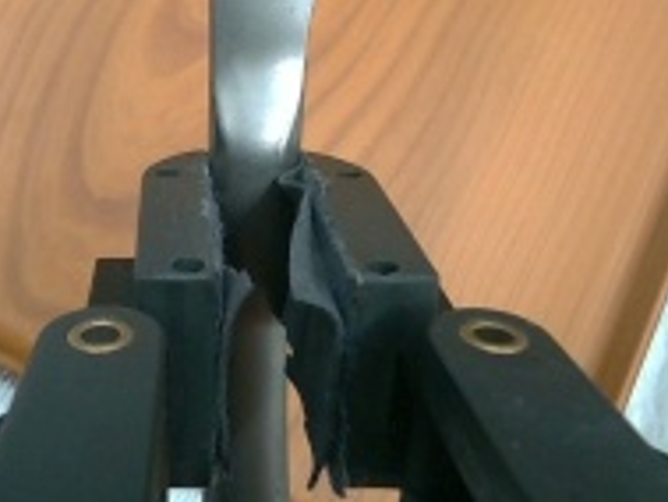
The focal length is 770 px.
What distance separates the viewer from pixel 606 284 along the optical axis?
0.232 meters

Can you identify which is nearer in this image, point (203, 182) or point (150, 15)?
point (203, 182)

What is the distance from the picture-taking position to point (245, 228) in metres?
0.106

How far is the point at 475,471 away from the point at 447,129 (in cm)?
17.1

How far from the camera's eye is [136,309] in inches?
3.13

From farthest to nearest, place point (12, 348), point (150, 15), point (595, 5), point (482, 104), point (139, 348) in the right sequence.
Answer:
point (595, 5)
point (482, 104)
point (150, 15)
point (12, 348)
point (139, 348)

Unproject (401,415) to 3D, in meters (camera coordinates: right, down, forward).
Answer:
(0.007, 0.018, 0.084)

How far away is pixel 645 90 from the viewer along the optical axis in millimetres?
253

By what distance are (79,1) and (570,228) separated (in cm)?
15.2

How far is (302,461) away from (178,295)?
0.405ft

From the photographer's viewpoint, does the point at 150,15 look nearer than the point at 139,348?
No

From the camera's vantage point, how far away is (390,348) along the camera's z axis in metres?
0.082

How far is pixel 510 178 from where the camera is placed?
231 mm

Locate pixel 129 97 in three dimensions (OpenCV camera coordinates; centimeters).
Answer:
(-5.5, -4.1, 19.9)

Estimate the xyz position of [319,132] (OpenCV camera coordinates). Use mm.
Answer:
(-5, -33, 216)

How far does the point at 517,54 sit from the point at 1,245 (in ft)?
0.525

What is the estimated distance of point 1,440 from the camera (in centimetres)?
5.9

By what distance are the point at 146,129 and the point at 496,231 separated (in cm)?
10.1

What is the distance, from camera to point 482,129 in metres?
0.232

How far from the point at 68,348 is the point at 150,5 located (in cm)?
15.9

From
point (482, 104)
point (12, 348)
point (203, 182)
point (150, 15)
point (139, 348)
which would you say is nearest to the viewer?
point (139, 348)

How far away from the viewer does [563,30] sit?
0.818 feet

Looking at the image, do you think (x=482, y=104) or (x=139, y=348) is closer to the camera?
(x=139, y=348)
